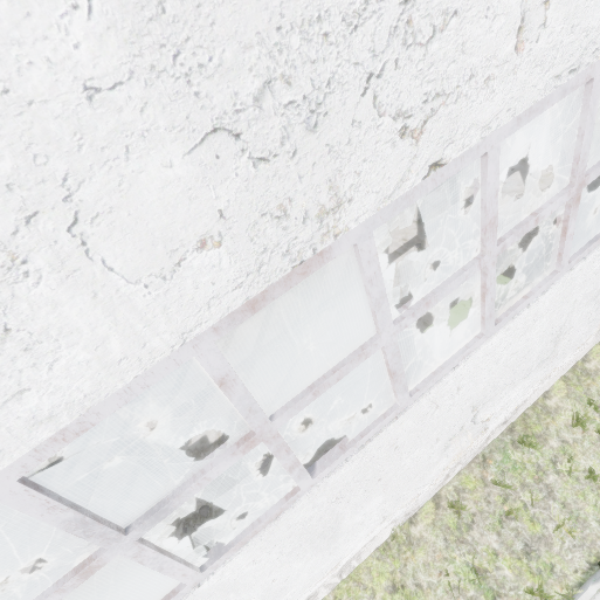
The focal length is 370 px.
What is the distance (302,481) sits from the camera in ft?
12.3

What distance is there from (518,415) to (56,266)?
6971 mm

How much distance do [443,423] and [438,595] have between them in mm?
2332

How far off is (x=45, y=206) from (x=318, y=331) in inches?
298

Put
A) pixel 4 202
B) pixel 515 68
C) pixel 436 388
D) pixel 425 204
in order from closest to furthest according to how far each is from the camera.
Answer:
pixel 4 202, pixel 515 68, pixel 436 388, pixel 425 204

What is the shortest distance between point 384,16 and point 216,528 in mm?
7257

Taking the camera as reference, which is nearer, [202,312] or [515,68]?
[202,312]

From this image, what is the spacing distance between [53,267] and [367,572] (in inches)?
236

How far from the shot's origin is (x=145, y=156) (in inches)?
62.3

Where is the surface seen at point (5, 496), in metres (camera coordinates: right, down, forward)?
(-1.65, 1.09, 2.06)

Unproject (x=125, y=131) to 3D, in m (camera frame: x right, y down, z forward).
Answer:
(-0.74, -0.71, 1.50)

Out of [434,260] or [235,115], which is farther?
[434,260]

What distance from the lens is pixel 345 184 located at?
2259 millimetres

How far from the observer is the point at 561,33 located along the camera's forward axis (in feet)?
8.71

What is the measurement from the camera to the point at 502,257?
8.69m

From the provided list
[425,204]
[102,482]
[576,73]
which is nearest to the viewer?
[576,73]

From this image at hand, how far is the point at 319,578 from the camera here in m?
5.11

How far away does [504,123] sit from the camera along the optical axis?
2.78m

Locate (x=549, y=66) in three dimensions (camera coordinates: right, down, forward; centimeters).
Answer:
(181, -171, 274)

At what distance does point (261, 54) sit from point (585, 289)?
5.54 m

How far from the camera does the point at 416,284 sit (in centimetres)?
890

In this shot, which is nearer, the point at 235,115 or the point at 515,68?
the point at 235,115

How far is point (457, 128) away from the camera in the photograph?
254 cm
